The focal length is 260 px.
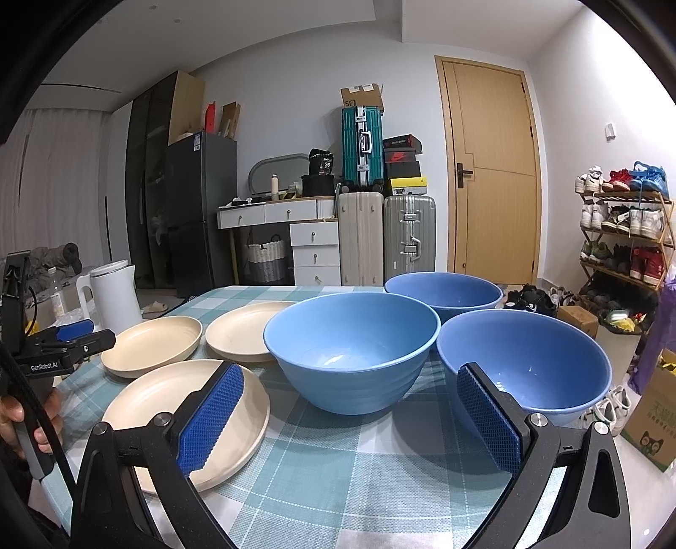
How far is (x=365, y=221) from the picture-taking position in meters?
1.914

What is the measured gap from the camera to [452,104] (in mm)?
2193

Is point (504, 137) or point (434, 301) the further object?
point (504, 137)

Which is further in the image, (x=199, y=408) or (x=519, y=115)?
(x=519, y=115)

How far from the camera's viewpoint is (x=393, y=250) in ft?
6.572

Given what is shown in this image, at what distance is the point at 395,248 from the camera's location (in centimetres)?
199.7

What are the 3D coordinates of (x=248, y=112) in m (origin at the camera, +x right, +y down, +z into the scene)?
(-1.199, -2.105, 2.352)

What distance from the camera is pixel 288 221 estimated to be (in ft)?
6.574

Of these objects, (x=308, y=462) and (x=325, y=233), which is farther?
(x=325, y=233)

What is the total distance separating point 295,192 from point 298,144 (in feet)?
2.444

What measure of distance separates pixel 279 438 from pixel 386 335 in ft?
0.614

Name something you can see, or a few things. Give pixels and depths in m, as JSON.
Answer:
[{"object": "checked tablecloth", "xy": [338, 463], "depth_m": 0.195}]

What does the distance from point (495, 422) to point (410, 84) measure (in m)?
3.171

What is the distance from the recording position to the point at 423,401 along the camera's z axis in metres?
0.273

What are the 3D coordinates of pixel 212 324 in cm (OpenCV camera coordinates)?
(-25.7, 6.3, 43.3)

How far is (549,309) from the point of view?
1.487 meters

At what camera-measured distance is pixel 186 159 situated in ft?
6.420

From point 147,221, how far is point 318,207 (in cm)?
231.9
